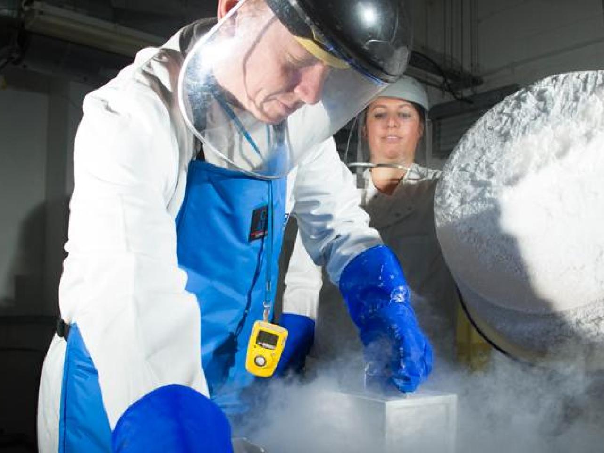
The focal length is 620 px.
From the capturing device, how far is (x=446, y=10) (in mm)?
4736

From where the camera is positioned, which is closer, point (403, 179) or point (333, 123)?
point (333, 123)

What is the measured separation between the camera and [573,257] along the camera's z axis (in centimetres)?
111

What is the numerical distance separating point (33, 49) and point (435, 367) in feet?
9.54

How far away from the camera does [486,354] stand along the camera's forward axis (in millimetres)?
1453

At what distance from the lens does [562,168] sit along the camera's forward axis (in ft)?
3.75

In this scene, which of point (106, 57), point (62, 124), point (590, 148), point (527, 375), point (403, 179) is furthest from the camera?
point (62, 124)

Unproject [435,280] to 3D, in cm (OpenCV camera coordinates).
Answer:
(45, 18, 205)

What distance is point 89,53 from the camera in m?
3.60

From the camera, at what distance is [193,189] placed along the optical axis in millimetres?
1172

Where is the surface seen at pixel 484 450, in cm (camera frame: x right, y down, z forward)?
(34, 42, 115)

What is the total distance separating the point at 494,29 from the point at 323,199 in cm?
341

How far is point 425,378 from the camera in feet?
4.28

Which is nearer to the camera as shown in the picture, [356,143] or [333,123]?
[333,123]

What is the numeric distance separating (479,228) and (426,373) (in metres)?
0.31

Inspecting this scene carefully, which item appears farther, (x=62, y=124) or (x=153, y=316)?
(x=62, y=124)

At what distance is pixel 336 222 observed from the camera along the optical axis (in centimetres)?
152

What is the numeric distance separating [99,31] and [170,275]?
2.79 m

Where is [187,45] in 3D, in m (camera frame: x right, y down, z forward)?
(-0.21, -0.34, 1.17)

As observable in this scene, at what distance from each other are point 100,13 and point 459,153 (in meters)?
2.78

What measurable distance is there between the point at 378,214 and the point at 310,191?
0.78 meters

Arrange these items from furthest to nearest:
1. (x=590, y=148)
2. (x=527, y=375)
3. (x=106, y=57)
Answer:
(x=106, y=57), (x=527, y=375), (x=590, y=148)

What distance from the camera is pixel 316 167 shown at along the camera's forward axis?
1.48 metres
